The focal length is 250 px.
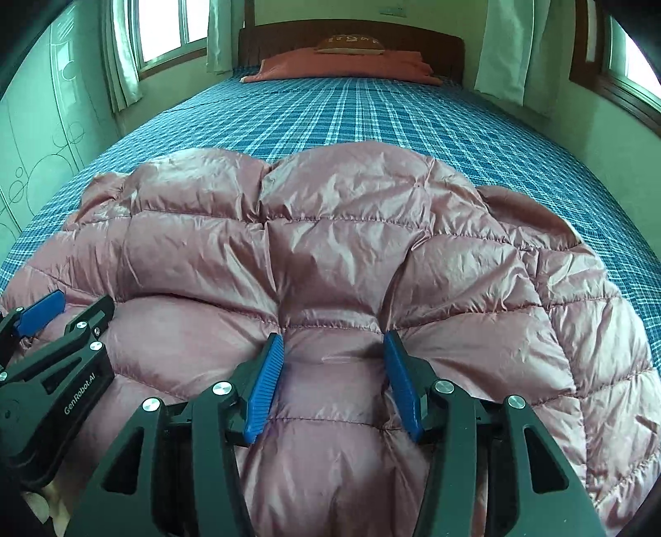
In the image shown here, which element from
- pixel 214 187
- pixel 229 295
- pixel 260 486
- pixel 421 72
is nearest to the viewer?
pixel 260 486

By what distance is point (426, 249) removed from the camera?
0.132m

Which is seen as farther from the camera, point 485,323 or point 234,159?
point 234,159

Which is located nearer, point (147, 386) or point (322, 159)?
point (147, 386)

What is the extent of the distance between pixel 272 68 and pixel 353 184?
1.326 meters

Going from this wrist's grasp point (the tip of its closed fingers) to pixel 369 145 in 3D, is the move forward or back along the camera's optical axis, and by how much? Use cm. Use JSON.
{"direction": "forward", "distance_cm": 3.5}

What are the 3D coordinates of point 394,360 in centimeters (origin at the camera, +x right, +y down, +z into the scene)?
(2.4, 3.4, 9.8)

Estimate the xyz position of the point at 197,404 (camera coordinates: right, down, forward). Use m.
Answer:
(-0.043, 0.040, 0.064)

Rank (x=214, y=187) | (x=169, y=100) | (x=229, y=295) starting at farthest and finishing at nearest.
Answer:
(x=169, y=100), (x=214, y=187), (x=229, y=295)

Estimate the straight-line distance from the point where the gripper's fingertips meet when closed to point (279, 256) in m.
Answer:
0.056

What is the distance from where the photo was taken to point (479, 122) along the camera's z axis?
0.460 meters

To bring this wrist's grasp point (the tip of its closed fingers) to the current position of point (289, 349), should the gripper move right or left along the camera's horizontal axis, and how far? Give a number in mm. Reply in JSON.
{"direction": "left", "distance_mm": 23}

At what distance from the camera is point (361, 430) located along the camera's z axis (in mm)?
95

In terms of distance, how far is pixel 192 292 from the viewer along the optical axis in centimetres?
12.1

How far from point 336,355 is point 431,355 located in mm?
46

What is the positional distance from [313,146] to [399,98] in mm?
453

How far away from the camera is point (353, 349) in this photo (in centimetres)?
11.8

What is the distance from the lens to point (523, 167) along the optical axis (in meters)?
0.303

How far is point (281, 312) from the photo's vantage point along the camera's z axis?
12.7 cm

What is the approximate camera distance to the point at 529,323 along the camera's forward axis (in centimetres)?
11.0

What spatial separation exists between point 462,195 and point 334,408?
0.159 m

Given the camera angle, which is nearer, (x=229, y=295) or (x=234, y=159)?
(x=229, y=295)

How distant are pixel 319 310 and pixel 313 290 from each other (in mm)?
10

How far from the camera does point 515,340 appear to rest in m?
0.104

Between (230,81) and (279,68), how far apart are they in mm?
310

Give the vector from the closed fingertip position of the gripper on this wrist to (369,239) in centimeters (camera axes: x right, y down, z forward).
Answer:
(1.8, -5.6, 0.3)

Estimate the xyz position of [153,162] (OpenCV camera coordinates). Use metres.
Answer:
(-0.159, -0.100, 0.164)
